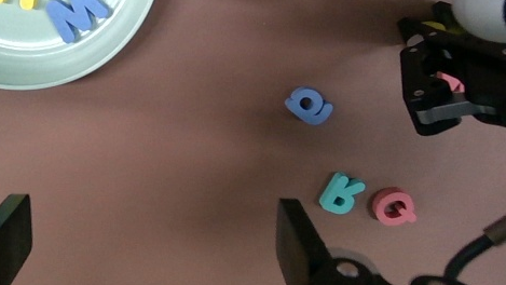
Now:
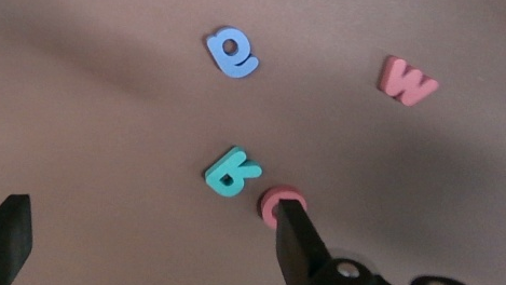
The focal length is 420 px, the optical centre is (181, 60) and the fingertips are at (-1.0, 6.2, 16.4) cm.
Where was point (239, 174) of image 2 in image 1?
[348, 193]
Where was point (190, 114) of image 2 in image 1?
[292, 161]
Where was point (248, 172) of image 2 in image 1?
[354, 189]
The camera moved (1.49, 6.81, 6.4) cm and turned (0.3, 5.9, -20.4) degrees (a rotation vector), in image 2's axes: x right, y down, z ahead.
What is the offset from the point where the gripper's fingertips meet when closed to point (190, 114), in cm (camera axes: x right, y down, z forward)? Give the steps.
In image 1: (292, 161)
Lens distortion: small
Without the rotation = (292, 161) rotated by (-0.3, -5.9, 20.4) degrees = (206, 186)
Disparity in y = 186 - 114 = 72 px
Pixels from centre = 186 - 60 = 126 px
Depth = (focal length * move down - pixels from centre * move ahead) / disparity = (420 * 6.81 - 126 * 6.4) / 72 = (2860.2 - 806.4) / 72 = 2053.8 / 72 = 28.5 cm
Right of the camera = (x - centre x) * depth / focal length = (190 - 181) * 28.5 / 420 = 0.6 cm
Down from the camera = (y - centre y) * depth / focal length = (114 - 60) * 28.5 / 420 = 3.7 cm
Offset = (right, down, depth) - fingertips = (0.6, 3.7, 28.5) - (-1.0, 6.2, 16.4) = (1.6, -2.5, 12.1) cm
Between the fingers? no
